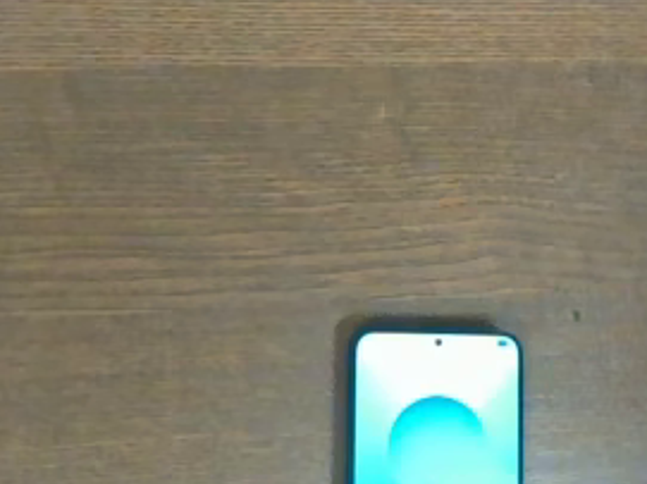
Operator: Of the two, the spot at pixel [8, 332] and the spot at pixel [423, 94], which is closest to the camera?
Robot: The spot at pixel [8, 332].
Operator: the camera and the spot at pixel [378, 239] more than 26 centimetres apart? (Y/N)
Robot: Y.
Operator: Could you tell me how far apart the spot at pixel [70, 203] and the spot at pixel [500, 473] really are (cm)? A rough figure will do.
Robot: 22 centimetres.
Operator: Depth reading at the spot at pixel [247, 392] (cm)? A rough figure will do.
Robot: 33 centimetres.
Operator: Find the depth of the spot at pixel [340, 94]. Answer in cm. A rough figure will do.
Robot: 35 centimetres.
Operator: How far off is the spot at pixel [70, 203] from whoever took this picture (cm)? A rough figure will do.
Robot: 32 centimetres.
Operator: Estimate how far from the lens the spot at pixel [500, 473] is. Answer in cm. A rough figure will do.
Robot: 34 centimetres.
